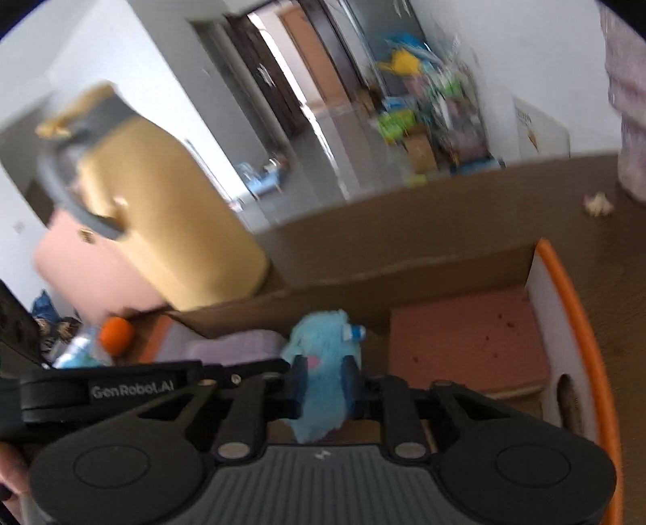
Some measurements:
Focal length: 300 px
> Compute the depth of the point at x=579, y=308 in camera coordinates. (Unit: cm) Just the number.
11.1
> What is the Euclidean distance between the point at x=579, y=308 and the point at x=539, y=404 in cm? Just the number.
7.2
> The point at x=457, y=66 is less than 300 centimetres from camera, true? Write 1 for yes and 0 for no.
1
> How far back from the lens is the point at x=539, y=404 in cm? Just the number.
14.4
